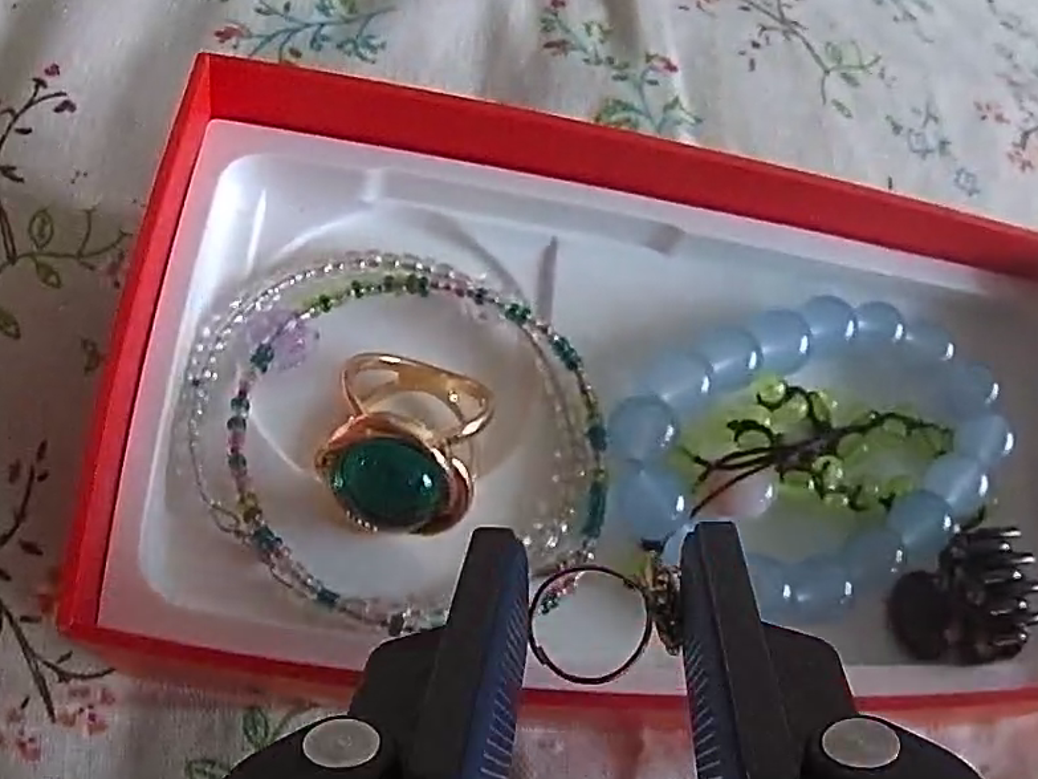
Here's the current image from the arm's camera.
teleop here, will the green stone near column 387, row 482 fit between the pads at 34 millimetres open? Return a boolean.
true

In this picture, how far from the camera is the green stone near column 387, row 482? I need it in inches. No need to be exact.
The depth is 5 inches.

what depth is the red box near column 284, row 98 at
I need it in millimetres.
Estimated at 153 millimetres.

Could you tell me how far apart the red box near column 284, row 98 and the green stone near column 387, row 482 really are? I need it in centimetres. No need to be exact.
Around 7 centimetres.

